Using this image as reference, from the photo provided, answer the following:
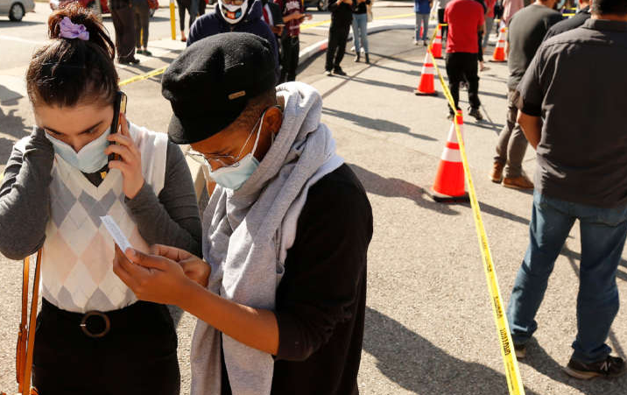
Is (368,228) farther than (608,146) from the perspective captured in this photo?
No

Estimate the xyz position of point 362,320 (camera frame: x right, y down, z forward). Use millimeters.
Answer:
(141, 357, 1807)

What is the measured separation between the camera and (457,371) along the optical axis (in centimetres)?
380

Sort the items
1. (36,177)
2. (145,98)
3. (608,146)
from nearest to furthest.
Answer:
(36,177) < (608,146) < (145,98)

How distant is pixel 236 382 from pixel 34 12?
2575cm

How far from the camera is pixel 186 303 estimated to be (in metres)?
1.49

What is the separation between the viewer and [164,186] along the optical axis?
6.73ft

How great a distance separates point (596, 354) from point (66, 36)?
11.0ft

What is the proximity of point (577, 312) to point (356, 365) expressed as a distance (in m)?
2.44

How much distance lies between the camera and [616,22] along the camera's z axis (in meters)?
3.45

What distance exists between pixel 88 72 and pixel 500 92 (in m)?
11.7

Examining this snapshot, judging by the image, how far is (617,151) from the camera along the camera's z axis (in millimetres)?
3485

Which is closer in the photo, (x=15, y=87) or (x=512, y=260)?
(x=512, y=260)

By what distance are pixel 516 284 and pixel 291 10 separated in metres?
8.04

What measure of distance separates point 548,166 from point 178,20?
69.6 ft

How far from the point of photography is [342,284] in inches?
59.5

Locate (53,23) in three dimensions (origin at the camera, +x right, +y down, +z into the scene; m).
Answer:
(-0.79, -0.53, 1.95)

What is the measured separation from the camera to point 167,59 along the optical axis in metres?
13.6

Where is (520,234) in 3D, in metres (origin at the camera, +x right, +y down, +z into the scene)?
(1.93, 0.35, 5.85)

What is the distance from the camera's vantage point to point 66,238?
193 cm

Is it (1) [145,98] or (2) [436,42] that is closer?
(1) [145,98]

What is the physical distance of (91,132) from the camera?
187 cm

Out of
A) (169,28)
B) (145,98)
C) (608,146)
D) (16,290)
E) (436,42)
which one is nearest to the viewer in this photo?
(608,146)
